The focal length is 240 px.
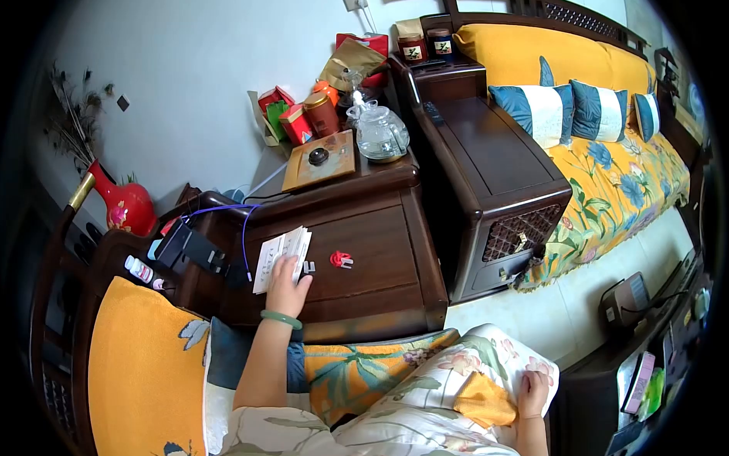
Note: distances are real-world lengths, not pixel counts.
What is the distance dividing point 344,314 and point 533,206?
475mm

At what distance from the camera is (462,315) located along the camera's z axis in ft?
2.934

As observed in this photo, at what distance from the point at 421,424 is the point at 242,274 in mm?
533

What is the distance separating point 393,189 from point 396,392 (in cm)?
48.2

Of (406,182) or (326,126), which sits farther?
(326,126)

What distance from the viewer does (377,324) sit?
0.626 metres

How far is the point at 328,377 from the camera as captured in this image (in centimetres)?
55.7

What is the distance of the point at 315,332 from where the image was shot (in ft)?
2.107

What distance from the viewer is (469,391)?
370 mm

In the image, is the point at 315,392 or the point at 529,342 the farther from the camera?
the point at 529,342

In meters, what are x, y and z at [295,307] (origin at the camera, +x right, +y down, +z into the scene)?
(-0.116, 0.134, 0.374)

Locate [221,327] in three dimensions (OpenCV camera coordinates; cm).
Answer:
(-32.7, 23.2, 44.0)

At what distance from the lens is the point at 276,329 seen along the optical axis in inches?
13.53

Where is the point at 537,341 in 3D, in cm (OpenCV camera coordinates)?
(79.2, 52.2, 77.6)

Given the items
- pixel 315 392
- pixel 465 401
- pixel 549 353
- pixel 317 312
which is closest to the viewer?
pixel 465 401

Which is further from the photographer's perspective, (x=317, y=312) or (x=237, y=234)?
(x=237, y=234)

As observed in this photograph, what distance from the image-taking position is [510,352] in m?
0.423

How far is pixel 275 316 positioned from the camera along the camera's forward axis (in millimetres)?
359

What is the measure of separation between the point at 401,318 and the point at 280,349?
14.77 inches

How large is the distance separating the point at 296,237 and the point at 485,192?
459mm

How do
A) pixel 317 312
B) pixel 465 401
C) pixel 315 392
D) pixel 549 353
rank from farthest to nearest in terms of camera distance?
1. pixel 549 353
2. pixel 315 392
3. pixel 317 312
4. pixel 465 401

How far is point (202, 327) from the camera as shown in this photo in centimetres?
44.9

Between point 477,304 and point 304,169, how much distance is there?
0.853m
